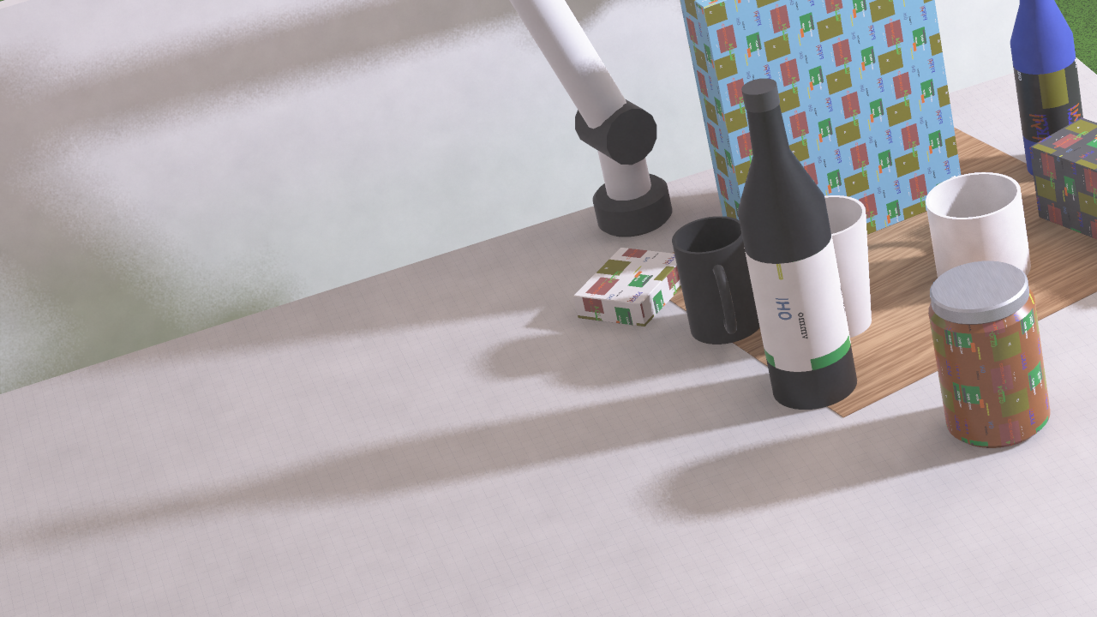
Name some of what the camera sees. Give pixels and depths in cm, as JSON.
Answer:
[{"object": "box", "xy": [629, 287], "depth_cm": 272.0}, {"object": "jar", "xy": [988, 354], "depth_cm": 235.8}]

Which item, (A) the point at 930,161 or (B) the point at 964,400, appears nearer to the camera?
(B) the point at 964,400

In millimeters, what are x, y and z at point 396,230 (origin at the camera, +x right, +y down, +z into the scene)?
(-163, -84, 3066)

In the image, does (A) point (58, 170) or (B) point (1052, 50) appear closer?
(B) point (1052, 50)

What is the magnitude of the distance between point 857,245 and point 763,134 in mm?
201

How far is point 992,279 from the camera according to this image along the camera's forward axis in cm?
237.8

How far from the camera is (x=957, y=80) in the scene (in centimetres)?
317.3

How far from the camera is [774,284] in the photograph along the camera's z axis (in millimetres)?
2460

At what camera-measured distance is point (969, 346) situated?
235.8cm

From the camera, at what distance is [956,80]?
3173mm

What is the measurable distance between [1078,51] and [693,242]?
2.33 m

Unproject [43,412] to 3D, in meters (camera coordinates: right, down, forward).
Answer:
(-0.494, 0.102, 2.799)

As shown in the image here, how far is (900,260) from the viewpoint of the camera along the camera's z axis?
8.894 feet

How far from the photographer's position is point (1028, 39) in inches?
107.10

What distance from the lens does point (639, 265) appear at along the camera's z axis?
2753 millimetres

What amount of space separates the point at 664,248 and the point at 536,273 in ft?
0.42

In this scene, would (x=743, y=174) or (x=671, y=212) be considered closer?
(x=743, y=174)

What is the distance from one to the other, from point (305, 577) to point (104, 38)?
70.2 cm
